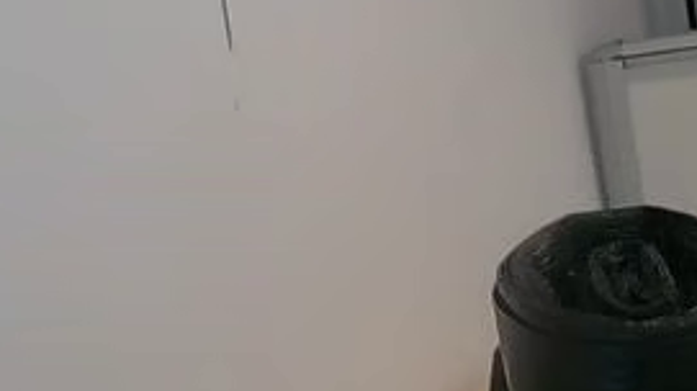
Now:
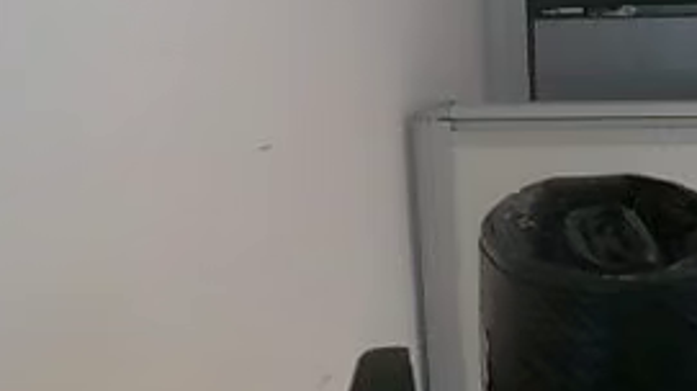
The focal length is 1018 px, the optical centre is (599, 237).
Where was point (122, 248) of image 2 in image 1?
[359, 215]
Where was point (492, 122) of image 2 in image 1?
[660, 54]
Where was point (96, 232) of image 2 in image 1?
[338, 204]
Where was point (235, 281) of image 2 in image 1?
[452, 234]
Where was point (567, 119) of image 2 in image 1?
out of view
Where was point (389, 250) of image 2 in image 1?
[578, 189]
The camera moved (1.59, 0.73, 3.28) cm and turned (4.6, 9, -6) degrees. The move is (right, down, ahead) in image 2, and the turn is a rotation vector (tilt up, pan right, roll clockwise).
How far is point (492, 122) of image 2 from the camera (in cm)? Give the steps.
In image 1: (660, 54)
Lens distortion: small
With the camera's turn undone = (660, 54) rotated by (-4.6, -9, 6) degrees = (515, 136)
Shift in x = 515 − 492 = 23 px
Pixels from centre = 515 − 599 = -84 px
Depth = (focal length × move right − pixels from centre × move ahead) / shift = (1018 × 1.59 − (-84) × 3.28) / 23 = (1618.62 − (-275.52)) / 23 = 1894.14 / 23 = 82.4 cm
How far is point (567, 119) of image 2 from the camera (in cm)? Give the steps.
In image 1: out of view, so can't triangulate
Depth by eye ≈ 81.6 cm
